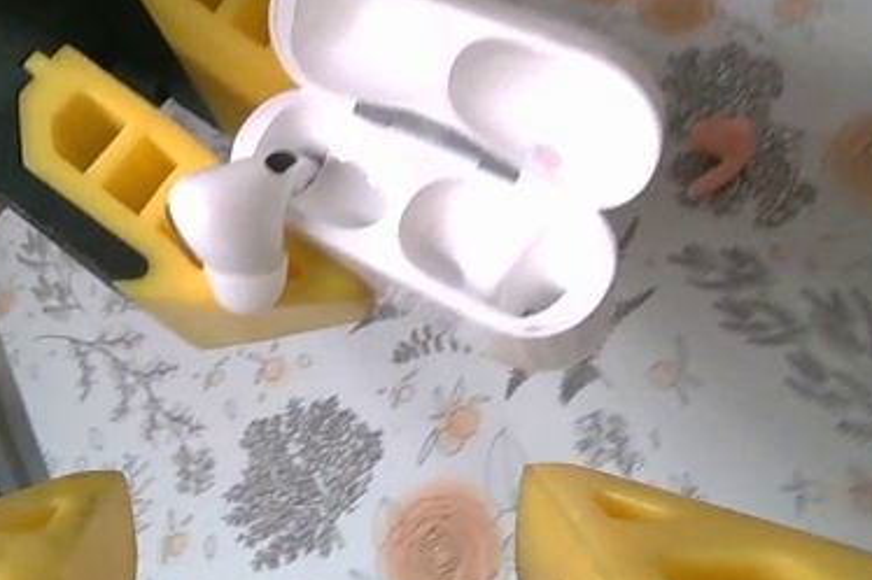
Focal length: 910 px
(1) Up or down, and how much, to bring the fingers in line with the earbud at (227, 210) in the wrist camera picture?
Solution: Up: 13 millimetres
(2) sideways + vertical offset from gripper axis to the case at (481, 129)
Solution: Right: 22 millimetres / up: 24 millimetres
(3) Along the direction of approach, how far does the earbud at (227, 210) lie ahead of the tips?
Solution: About 41 millimetres
